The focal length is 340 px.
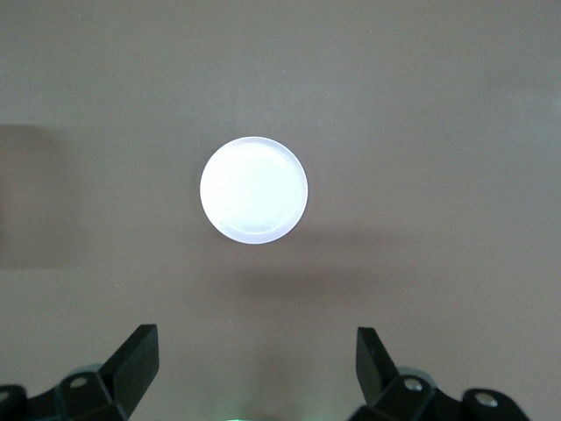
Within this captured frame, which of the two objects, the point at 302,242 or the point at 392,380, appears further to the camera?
the point at 302,242

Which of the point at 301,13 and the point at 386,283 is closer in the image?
the point at 301,13

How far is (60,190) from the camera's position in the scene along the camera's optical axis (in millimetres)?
602

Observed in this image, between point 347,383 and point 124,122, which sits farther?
point 347,383

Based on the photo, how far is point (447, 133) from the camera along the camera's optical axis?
0.582 metres

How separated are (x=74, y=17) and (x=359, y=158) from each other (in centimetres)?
53.3

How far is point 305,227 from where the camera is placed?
609mm

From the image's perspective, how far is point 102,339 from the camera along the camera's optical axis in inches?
25.43

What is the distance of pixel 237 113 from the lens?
22.83 inches

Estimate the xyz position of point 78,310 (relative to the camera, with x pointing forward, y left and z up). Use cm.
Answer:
(63.7, 38.7, -18.6)

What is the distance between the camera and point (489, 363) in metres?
0.646

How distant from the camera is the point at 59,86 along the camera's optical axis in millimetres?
575

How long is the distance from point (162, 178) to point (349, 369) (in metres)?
0.500

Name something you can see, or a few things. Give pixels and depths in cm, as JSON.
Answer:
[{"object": "white plate", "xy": [255, 189], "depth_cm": 59.5}]

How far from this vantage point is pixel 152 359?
147 mm

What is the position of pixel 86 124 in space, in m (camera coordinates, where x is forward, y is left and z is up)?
(0.584, 0.341, 0.152)

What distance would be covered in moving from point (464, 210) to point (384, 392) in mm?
578

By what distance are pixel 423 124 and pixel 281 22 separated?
294mm
